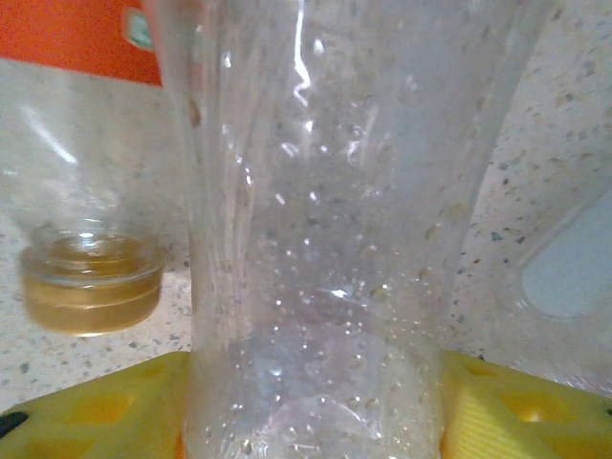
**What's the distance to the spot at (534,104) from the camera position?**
131 millimeters

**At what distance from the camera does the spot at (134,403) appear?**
67 millimeters

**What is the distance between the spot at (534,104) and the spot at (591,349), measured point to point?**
104 millimeters

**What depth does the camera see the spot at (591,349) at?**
154 millimeters

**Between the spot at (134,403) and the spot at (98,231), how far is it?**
94 millimeters

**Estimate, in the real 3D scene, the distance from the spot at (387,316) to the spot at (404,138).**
64 millimeters

